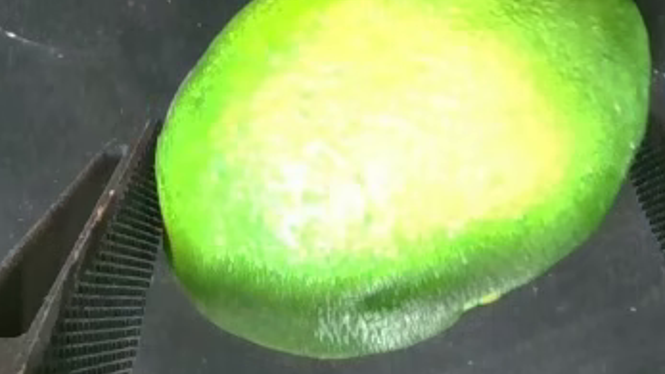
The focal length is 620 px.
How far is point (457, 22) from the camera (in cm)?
7.3
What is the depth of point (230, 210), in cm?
7.3
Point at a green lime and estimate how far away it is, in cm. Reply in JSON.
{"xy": [405, 123], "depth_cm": 7.1}
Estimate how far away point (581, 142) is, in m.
0.077
